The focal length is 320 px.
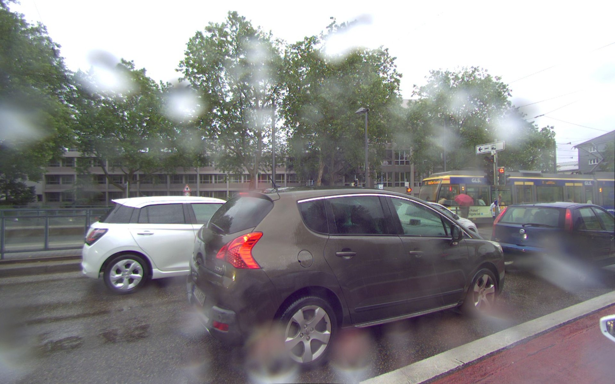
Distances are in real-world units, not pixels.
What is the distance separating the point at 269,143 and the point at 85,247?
114 feet

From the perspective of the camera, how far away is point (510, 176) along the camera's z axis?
1957cm

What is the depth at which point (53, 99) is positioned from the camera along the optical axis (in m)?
27.1

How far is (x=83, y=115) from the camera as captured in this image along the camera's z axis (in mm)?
40531

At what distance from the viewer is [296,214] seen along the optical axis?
286cm

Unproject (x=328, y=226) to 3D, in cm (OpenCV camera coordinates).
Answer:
(17, 29, 293)

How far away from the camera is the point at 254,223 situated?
2.63 m

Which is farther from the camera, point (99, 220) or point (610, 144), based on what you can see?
point (610, 144)

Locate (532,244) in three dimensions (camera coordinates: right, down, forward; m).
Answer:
(4.23, 0.92, 5.99)

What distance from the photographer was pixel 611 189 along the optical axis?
21.9m

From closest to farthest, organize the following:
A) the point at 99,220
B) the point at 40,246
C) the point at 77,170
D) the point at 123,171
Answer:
the point at 99,220 → the point at 40,246 → the point at 77,170 → the point at 123,171

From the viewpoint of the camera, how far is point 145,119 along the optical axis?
47194mm

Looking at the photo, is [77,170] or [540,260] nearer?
[540,260]

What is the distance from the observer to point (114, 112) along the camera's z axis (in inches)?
1789

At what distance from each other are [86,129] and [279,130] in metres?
24.8

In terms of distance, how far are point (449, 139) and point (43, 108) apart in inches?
1837

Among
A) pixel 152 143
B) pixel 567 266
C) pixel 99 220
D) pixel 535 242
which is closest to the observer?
pixel 99 220

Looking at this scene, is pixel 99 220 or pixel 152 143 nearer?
pixel 99 220

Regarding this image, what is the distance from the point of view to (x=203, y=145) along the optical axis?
3875 cm

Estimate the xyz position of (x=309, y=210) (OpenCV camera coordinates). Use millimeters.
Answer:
(0, 139, 2878)

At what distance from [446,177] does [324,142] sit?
15630mm

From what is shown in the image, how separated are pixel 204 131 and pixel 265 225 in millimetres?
33233

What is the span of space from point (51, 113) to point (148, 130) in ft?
58.4
